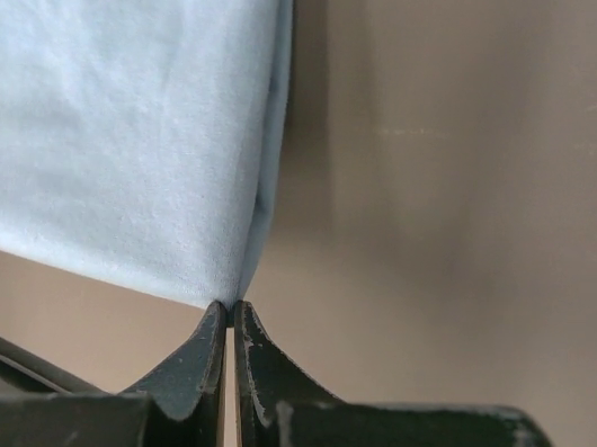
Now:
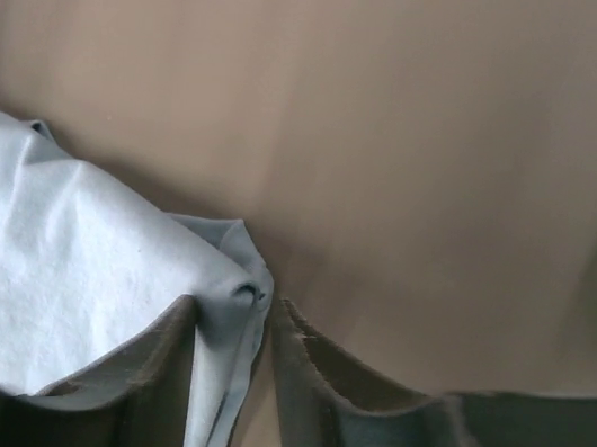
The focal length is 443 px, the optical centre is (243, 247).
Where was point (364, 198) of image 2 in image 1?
out of view
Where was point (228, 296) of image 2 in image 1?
moved
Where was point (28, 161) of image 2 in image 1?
out of view
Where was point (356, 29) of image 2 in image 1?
out of view
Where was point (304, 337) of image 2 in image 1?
on the gripper
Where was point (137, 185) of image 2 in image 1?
out of view
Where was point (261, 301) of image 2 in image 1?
moved
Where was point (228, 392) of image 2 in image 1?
moved
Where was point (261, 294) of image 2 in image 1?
moved
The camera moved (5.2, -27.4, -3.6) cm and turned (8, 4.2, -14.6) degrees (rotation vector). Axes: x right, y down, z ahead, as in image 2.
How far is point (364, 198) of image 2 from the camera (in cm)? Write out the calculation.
Match in image 1: out of view, so can't triangulate
Depth by eye ≈ 16.3 cm
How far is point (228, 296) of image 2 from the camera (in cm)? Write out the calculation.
Match in image 1: it moved, so can't triangulate
Depth by eye ≈ 15.2 cm
